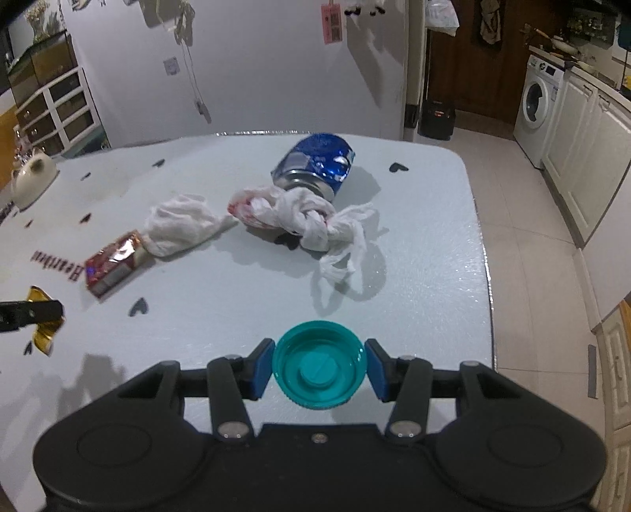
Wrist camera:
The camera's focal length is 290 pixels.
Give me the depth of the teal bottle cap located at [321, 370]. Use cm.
Roughly 12.5 centimeters from the viewpoint.
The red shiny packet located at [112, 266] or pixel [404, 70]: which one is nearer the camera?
The red shiny packet located at [112, 266] is nearer the lens.
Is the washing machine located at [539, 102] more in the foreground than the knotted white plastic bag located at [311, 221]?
no
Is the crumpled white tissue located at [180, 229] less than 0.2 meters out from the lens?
no
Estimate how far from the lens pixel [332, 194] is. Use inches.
The depth is 12.1 inches.
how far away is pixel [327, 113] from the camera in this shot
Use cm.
The depth is 69.3 centimeters.
